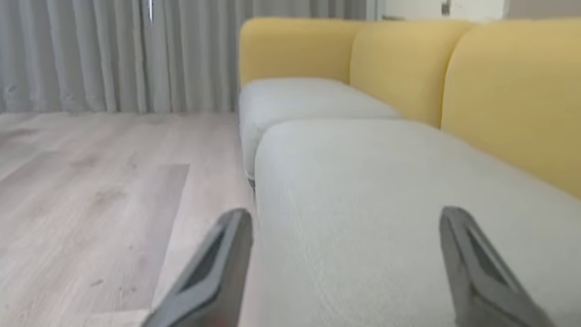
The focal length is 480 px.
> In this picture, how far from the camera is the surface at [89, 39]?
3.40m
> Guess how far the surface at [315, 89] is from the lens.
2.17m
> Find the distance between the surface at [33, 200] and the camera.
1.81m
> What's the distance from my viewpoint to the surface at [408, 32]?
1.89m
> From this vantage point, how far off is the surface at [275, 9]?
3.47m
